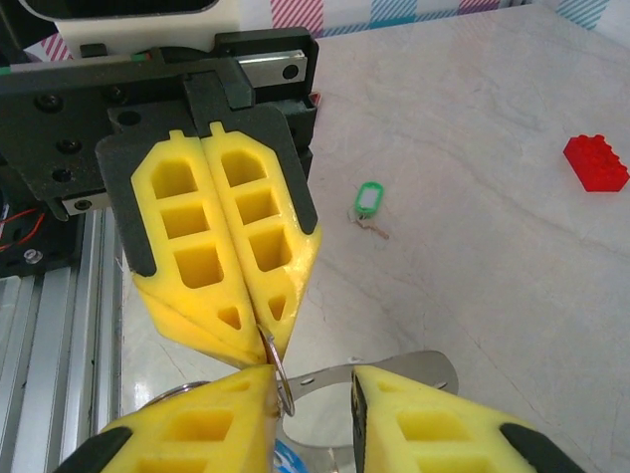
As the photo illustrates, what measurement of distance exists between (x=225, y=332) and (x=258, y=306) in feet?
0.033

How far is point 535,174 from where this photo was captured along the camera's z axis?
40.3cm

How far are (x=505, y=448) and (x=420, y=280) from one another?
27.1 cm

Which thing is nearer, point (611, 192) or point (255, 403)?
point (255, 403)

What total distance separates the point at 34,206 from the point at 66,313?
0.121 m

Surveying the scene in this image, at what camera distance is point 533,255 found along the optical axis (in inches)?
13.28

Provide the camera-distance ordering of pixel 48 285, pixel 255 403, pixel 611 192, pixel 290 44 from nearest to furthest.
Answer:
pixel 255 403 < pixel 290 44 < pixel 48 285 < pixel 611 192

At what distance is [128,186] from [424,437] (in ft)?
0.282

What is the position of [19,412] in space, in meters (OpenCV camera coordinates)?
(-0.203, 0.121, 0.263)

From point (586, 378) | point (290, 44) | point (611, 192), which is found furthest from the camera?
point (611, 192)

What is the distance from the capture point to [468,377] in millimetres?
271

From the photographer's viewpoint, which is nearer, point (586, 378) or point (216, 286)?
point (216, 286)

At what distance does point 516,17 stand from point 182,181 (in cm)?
75.1

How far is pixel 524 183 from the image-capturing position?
39.5cm

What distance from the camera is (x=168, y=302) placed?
0.299 ft

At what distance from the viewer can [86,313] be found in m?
0.309

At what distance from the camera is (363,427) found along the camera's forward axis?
74mm

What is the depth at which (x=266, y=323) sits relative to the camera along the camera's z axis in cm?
9.7

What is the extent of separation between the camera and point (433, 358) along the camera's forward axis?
0.279 meters

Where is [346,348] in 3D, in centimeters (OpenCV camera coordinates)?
(2.3, 8.2, 28.7)

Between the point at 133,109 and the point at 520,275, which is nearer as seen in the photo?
the point at 133,109

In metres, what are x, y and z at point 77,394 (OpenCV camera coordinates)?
(-0.167, 0.111, 0.269)

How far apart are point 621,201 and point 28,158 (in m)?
0.460
